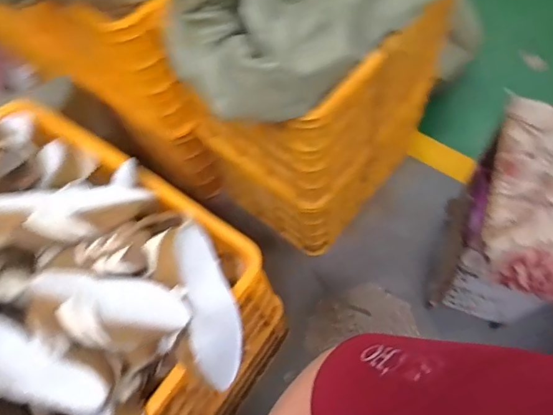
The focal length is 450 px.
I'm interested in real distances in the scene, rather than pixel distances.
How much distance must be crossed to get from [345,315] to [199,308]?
0.79 m

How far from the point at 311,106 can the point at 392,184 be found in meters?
0.76

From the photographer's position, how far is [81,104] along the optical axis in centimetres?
134.8

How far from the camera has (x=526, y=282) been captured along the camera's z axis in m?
0.79

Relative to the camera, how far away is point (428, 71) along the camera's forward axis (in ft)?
3.97

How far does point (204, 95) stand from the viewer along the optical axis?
35.11 inches

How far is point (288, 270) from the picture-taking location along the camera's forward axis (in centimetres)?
136.0

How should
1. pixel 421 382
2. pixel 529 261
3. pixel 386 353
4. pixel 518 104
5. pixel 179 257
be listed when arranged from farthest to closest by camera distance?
1. pixel 518 104
2. pixel 529 261
3. pixel 179 257
4. pixel 386 353
5. pixel 421 382

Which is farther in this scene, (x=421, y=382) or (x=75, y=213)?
(x=75, y=213)

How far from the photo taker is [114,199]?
0.76 metres

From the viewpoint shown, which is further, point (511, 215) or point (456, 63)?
point (456, 63)

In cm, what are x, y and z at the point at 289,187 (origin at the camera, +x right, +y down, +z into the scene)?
(3.7, -5.0, 111.6)

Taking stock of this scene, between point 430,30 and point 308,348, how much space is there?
0.96 metres

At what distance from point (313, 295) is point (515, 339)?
2.138ft

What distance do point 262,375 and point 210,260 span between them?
0.76 metres

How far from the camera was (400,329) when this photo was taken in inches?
53.10

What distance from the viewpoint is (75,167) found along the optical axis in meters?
0.85

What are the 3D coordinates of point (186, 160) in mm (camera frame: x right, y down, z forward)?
(-259, -138, 1387)

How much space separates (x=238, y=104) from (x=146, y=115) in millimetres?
520

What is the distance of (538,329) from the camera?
1.24m

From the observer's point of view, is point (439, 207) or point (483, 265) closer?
point (483, 265)

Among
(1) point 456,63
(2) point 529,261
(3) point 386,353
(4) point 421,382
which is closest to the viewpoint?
(4) point 421,382

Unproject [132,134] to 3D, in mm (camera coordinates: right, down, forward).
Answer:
(-423, -217, 1437)
